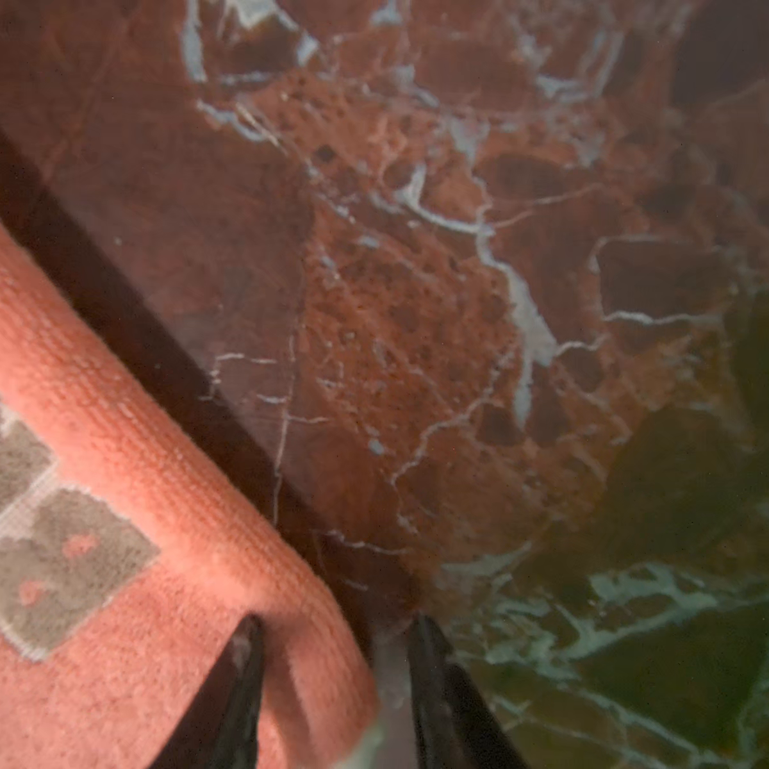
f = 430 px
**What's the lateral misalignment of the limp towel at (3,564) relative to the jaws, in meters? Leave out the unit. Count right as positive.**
-0.065

